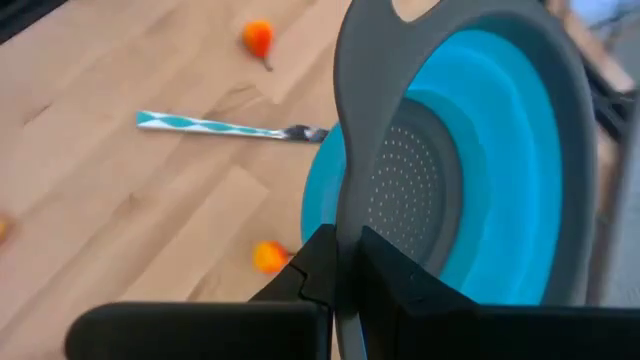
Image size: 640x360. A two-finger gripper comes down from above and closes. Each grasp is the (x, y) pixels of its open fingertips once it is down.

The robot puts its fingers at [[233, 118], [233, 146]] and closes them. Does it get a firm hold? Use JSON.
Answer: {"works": true}

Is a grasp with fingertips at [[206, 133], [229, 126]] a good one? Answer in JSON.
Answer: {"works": false, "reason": "too_narrow"}

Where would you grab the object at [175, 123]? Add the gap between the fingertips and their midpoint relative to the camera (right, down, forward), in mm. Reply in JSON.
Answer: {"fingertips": [[209, 145], [210, 113]], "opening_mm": 32, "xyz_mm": [-102, -50, 308]}

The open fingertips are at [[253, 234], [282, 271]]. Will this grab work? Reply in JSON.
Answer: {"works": true}

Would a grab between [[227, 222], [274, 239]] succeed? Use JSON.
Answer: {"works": false, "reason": "finger_hits_object"}

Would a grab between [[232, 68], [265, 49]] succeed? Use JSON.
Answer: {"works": false, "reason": "finger_hits_object"}

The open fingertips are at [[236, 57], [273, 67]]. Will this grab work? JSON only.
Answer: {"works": false, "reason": "misses"}

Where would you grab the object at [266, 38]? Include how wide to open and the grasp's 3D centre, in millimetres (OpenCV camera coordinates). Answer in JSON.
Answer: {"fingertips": [[232, 30], [277, 54]], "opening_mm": 50, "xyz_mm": [-64, -147, 339]}

